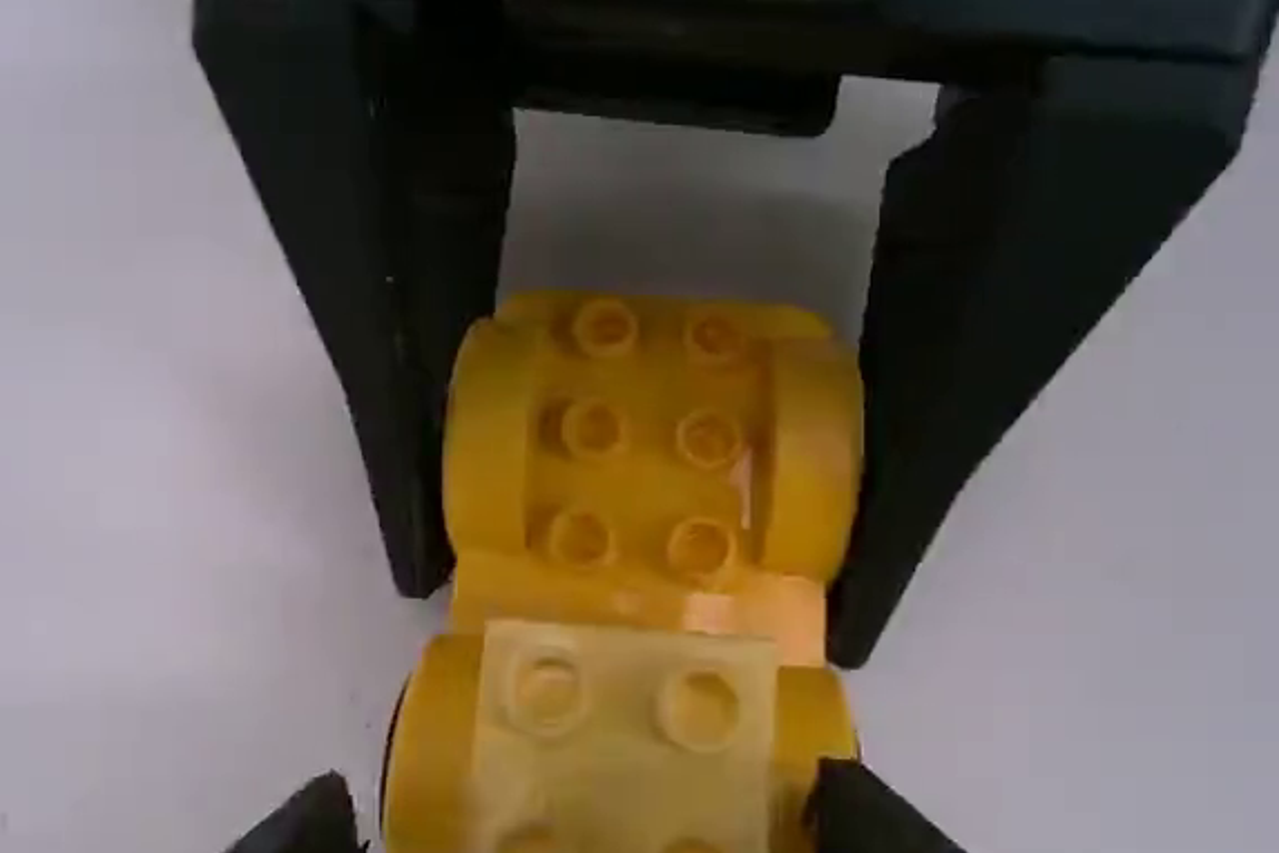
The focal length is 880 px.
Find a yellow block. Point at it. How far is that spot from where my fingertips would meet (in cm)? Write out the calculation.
Where the fingertips would meet: at (588, 816), depth ≈ 9.5 cm
Yellow block: at (617, 831), depth ≈ 9.4 cm
Ahead = object depth - fingertip depth = 9.4 - 9.5 = -0.1 cm
Right of the fingertips ≈ 0.3 cm
Down from the fingertips ≈ 0.1 cm
Total distance = √(ahead² + right² + down²) = √((-0.1)² + 0.3² + 0.1²) = 0.3 cm
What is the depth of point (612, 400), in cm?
11.5
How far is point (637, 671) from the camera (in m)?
0.10
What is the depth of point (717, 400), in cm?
11.6
